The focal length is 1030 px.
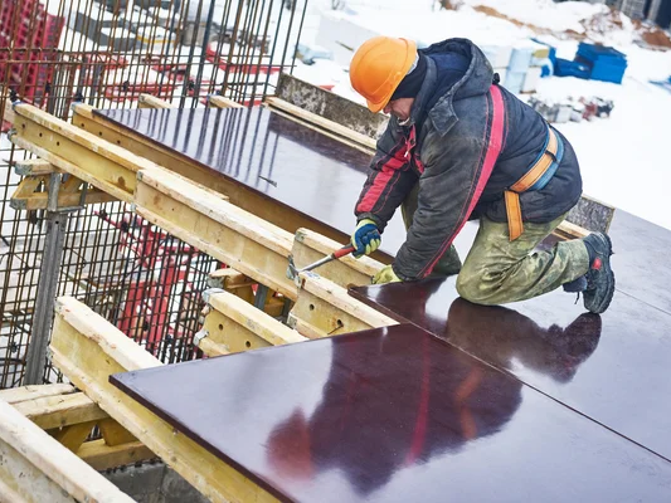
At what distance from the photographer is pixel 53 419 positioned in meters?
4.54

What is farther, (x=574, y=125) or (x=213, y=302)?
(x=574, y=125)

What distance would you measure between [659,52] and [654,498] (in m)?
30.8

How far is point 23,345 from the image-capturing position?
318 inches

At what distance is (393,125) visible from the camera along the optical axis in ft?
16.4

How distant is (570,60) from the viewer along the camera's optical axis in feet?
86.5

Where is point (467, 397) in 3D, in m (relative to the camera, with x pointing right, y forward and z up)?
(0.52, 4.08, -0.58)

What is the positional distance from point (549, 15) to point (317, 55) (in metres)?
13.7

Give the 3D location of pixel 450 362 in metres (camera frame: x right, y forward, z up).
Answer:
(0.48, 4.38, -0.47)

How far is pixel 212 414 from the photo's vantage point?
349 centimetres

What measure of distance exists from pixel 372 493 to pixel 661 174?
16.8 m

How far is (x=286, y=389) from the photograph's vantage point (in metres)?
3.80

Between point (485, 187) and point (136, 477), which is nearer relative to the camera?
point (485, 187)

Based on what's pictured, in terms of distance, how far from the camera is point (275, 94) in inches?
356

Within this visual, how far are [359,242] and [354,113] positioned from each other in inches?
142

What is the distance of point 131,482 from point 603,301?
10.2 ft

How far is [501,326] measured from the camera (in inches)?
193

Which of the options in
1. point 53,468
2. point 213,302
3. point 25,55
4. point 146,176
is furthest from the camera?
point 25,55

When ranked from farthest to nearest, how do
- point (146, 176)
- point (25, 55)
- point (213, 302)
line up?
point (25, 55) → point (146, 176) → point (213, 302)

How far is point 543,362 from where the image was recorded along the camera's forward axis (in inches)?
181

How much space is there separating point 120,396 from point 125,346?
0.64ft

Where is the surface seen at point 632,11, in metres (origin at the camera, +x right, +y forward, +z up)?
(9.84, 34.26, 7.94)

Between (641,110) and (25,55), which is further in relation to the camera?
(641,110)
